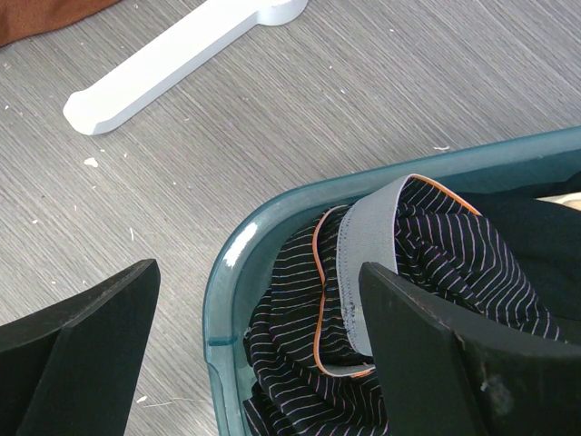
I want to know how far the tub at (221, 300) is from the camera.
That's 213 mm.
Please estimate how far the spot at (275, 308) lies from the tub at (221, 300).
Around 30 mm.
Farther one, the spot at (172, 261) or the spot at (211, 351)?
The farther one is the spot at (172, 261).
If I'm looking through this camera, how far away is the spot at (98, 309)?
Roughly 93 mm from the viewpoint.
Looking at this photo, is the spot at (453, 104) or the spot at (275, 308) farther from where the picture was taken?
The spot at (453, 104), by depth.
the depth at the spot at (252, 281)?
It's about 226 mm away.
Is the camera more than 700 mm away from the spot at (64, 147)? Write 1 for yes and 0 for no.
0
